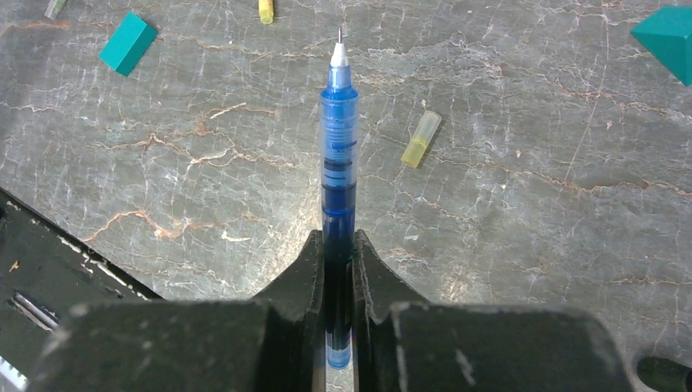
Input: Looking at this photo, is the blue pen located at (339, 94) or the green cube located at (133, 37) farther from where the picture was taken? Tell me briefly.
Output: Looks like the green cube.
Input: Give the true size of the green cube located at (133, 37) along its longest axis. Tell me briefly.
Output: Roughly 4.8 centimeters.
